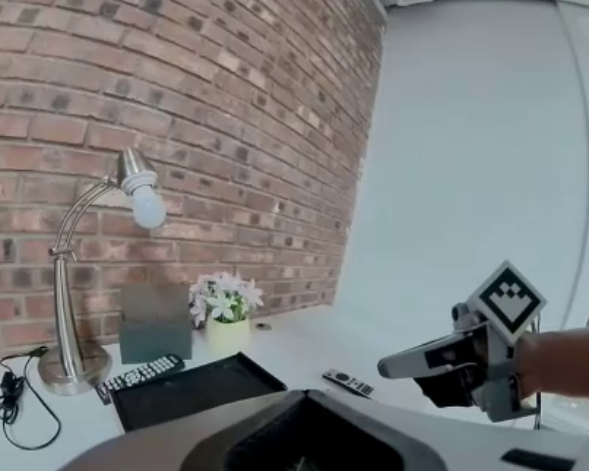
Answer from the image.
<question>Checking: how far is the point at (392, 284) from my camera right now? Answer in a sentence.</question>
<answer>It's 98.5 cm away.</answer>
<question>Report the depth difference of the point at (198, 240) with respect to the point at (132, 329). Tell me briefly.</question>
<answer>by 19.9 cm</answer>
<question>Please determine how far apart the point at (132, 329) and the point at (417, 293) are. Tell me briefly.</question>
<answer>Estimated: 105.2 cm.</answer>
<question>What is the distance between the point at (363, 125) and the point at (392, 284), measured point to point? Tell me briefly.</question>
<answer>Best guess: 82.9 cm.</answer>
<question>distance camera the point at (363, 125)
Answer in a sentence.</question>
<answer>I'd estimate 111.4 cm.</answer>
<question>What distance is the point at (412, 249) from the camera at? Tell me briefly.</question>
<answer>Depth: 95.2 cm.</answer>
